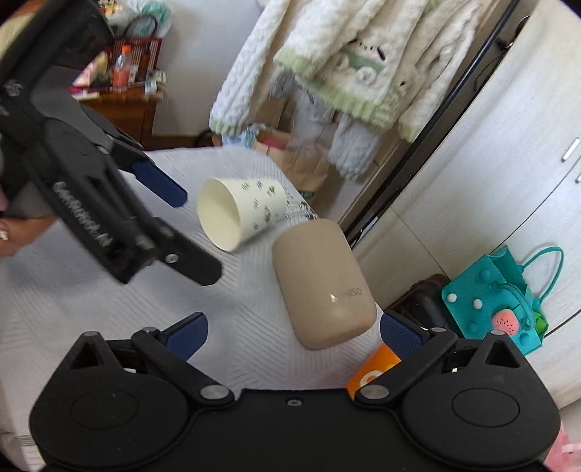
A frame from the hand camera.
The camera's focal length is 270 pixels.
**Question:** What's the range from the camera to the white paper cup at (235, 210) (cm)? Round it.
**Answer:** Roughly 26 centimeters.

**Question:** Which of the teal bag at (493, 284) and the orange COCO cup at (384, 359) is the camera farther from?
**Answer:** The teal bag sits farther back.

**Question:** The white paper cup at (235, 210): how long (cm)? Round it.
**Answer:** It's 9 centimeters long.

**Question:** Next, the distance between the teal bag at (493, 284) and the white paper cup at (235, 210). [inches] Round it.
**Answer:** About 24 inches.

